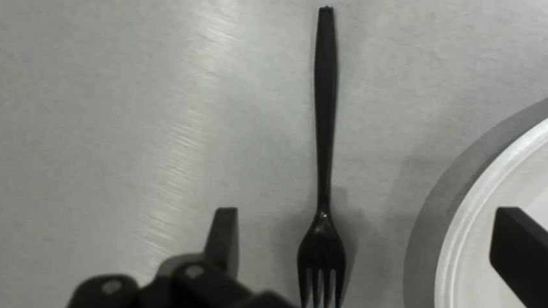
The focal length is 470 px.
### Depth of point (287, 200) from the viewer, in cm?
It's about 27.4 cm away.

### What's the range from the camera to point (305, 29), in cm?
Roughly 25.1 cm.

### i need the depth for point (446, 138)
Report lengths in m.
Looks like 0.253 m.

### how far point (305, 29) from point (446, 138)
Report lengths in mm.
Around 95 mm.

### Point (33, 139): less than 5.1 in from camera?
No

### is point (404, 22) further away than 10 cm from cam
Yes

